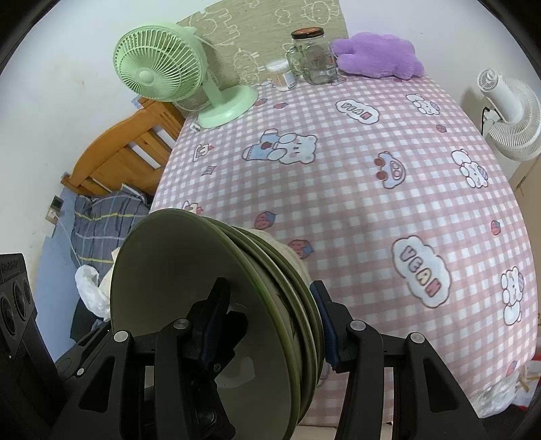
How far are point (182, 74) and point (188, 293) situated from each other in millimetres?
372

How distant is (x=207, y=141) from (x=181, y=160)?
73mm

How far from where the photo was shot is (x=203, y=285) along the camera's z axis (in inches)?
4.86

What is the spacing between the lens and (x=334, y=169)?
0.280 m

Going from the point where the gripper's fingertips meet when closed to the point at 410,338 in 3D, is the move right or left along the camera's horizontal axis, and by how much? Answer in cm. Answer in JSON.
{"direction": "right", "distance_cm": 5.7}

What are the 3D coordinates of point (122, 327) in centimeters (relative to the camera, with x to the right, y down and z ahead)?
(-9.6, 6.3, 10.1)

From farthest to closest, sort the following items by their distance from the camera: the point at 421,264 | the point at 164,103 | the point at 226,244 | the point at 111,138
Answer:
the point at 111,138
the point at 164,103
the point at 421,264
the point at 226,244

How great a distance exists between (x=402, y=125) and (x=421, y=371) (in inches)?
14.52

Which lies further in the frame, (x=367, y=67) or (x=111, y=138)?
(x=111, y=138)

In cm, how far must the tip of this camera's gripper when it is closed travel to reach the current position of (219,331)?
5.2

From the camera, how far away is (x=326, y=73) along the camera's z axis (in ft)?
1.155

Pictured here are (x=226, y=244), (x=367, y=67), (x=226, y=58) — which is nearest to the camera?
(x=226, y=244)

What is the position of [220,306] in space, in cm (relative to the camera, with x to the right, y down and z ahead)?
(-2.2, 3.5, 9.0)

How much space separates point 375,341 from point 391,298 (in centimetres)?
16.2

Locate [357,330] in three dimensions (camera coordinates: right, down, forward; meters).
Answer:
(0.036, 0.039, 0.071)

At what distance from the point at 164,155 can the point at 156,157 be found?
0.045 meters

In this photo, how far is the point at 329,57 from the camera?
319 millimetres

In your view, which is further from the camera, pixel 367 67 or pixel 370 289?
pixel 367 67

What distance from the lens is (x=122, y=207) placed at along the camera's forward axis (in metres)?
0.786

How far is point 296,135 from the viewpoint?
0.333 meters

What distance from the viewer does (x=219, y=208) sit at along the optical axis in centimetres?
32.4

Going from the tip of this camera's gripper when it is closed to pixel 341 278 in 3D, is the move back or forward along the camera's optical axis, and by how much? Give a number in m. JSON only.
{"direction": "forward", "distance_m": 0.092}

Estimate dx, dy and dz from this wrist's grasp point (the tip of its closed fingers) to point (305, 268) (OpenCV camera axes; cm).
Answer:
(4.2, 0.6, 11.0)

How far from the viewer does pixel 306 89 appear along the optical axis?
38.8 centimetres

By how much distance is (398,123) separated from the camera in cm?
27.5

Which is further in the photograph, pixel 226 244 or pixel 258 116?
pixel 258 116

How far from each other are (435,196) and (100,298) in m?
1.109
